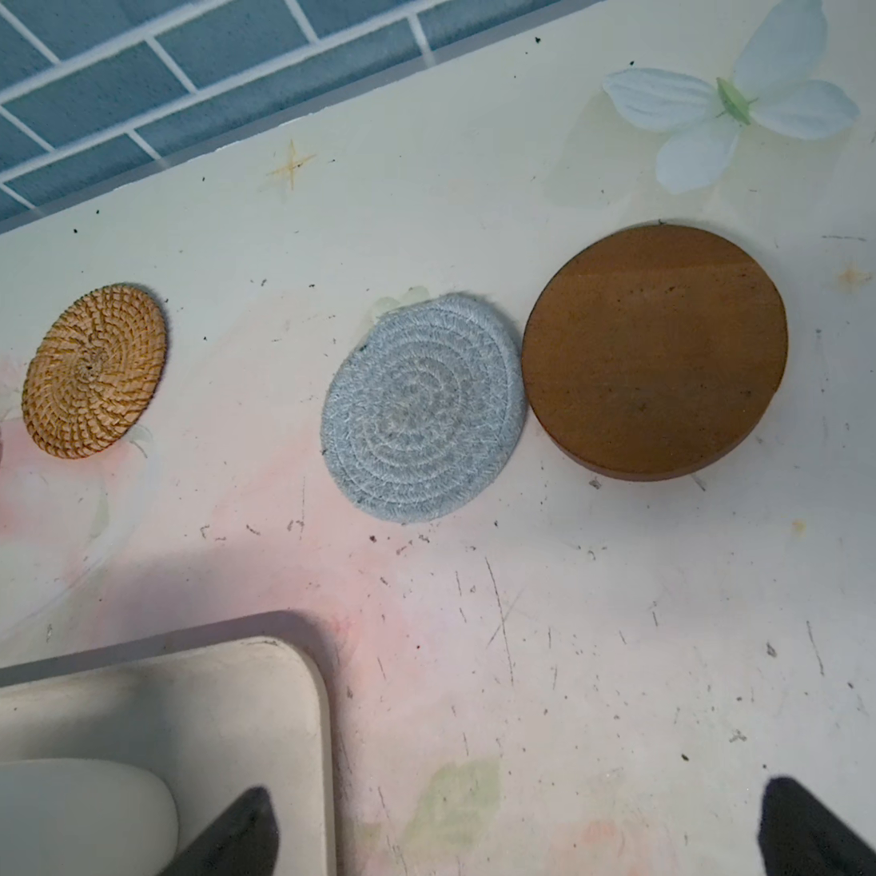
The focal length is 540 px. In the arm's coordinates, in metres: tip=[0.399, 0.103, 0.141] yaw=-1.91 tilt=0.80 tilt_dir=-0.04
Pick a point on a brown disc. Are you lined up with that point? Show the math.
Brown disc: pixel (656, 328)
Spot straight below the gripper: (603, 734)
Offset right in the picture ~ 0.033 m
Offset up in the picture ~ 0.156 m
Picture right, in the arm's axes = (cos(yaw), sin(yaw)) = (cos(-1.91), sin(-1.91)) = (-0.333, -0.943)
Picture up, in the arm's axes = (-sin(yaw), cos(yaw)) = (0.943, -0.333)
Move = offset right * picture right + offset up * picture up = 0.033 * (-0.333, -0.943) + 0.156 * (0.943, -0.333) = (0.136, -0.083) m
New position = tip + move = (0.399, 0.103) + (0.136, -0.083) = (0.535, 0.020) m
Length of the move = sqrt(0.136**2 + (-0.083)**2) = 0.159 m
Lined up (within 0.02 m)? 0.159 >= 0.02, so no
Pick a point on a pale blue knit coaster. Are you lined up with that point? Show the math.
Pale blue knit coaster: pixel (428, 394)
Spot straight below the gripper: (603, 734)
Offset right in the picture ~ -0.076 m
Offset up in the picture ~ 0.144 m
Picture right, in the arm's axes = (cos(yaw), sin(yaw)) = (cos(-1.91), sin(-1.91)) = (-0.333, -0.943)
Picture up, in the arm's axes = (-sin(yaw), cos(yaw)) = (0.943, -0.333)
Move = offset right * picture right + offset up * picture up = -0.076 * (-0.333, -0.943) + 0.144 * (0.943, -0.333) = (0.161, 0.024) m
New position = tip + move = (0.399, 0.103) + (0.161, 0.024) = (0.560, 0.127) m
Length of the move = sqrt(0.161**2 + 0.024**2) = 0.163 m
Lined up (within 0.02 m)? 0.163 >= 0.02, so no
